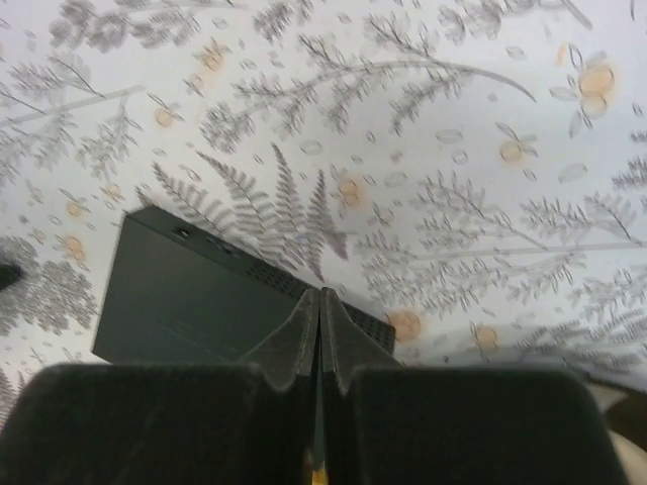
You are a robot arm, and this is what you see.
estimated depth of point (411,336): 22.2 cm.
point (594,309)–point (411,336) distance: 9.2 cm.
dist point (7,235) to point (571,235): 33.7 cm.
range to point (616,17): 15.8 cm.
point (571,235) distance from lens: 18.8 cm.
